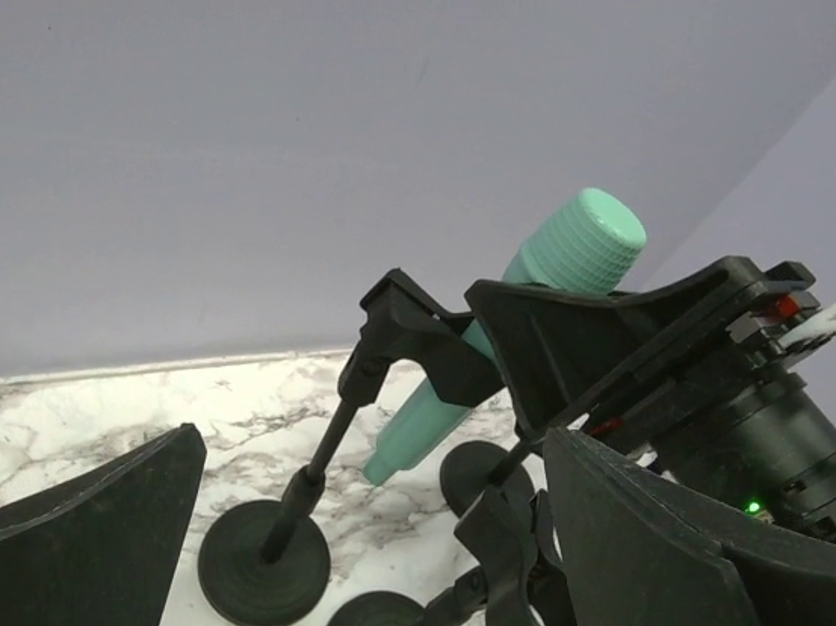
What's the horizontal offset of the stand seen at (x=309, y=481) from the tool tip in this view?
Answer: Around 2.2 in left.
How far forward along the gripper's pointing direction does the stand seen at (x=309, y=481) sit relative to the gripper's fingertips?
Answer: That'd be 4.6 in.
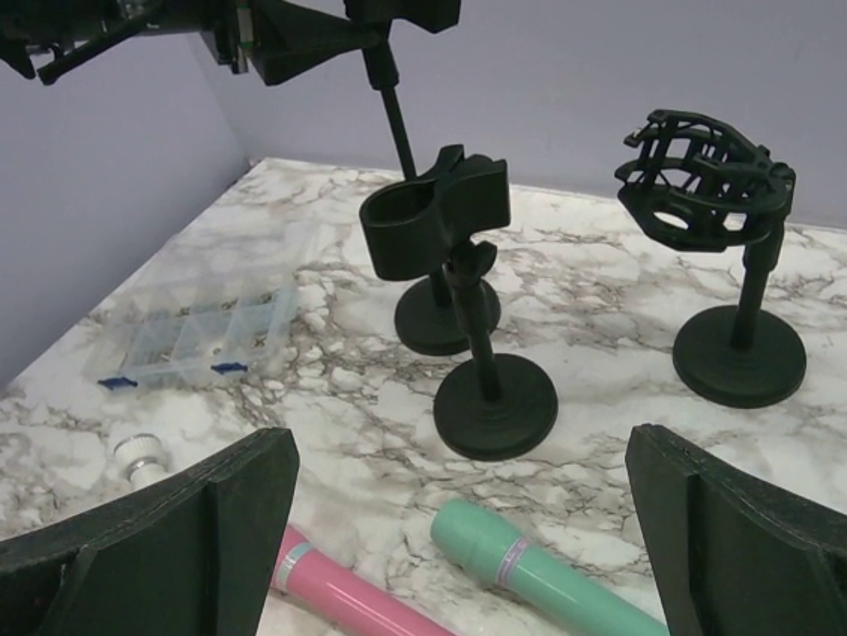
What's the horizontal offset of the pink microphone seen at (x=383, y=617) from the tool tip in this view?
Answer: Around 2.4 in left.
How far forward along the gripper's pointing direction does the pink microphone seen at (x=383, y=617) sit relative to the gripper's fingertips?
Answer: That'd be 1.7 in.
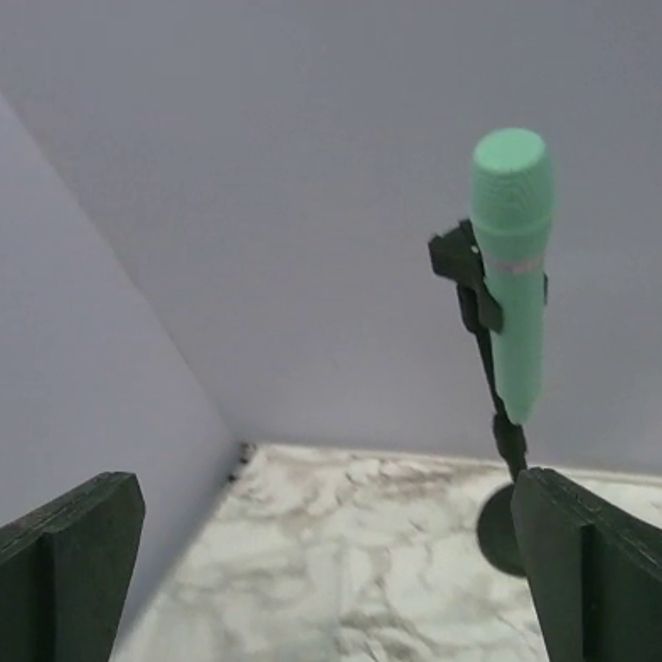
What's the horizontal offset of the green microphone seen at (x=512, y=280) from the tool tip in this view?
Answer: Around 3.9 in right.
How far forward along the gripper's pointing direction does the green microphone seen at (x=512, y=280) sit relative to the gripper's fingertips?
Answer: That'd be 8.4 in.
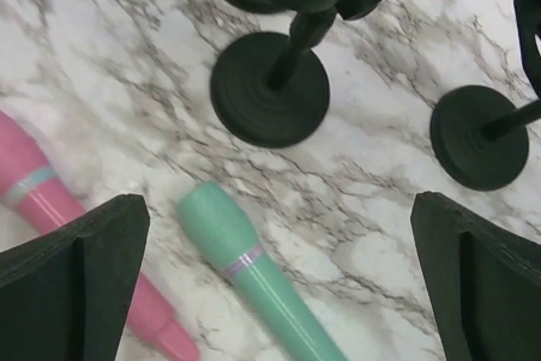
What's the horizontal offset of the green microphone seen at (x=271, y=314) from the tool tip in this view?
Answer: Around 0.5 in left.
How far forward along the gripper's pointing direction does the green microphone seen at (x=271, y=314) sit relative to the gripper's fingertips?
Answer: That'd be 1.8 in.
